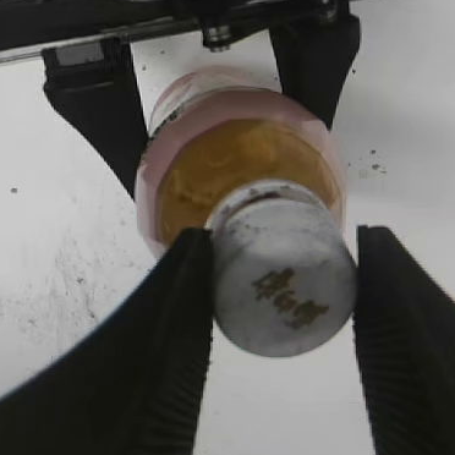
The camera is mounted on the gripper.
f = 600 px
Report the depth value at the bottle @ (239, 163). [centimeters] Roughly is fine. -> The distance between the lens and the bottle @ (239, 163) is 15 cm.
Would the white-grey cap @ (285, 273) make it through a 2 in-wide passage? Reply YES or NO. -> YES
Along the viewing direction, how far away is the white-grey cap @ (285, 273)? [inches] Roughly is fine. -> The distance between the lens and the white-grey cap @ (285, 273) is 4 in.
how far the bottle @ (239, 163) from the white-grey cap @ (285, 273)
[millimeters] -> Going straight from the bottle @ (239, 163) to the white-grey cap @ (285, 273) covers 47 mm.
